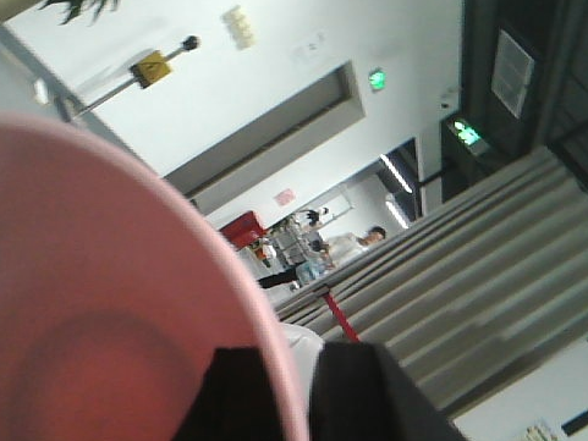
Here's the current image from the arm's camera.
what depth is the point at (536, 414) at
2638 millimetres
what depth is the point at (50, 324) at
158 millimetres
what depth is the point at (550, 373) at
2680 millimetres
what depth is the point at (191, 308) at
145 millimetres
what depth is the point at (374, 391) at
103 millimetres
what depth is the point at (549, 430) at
2599 millimetres
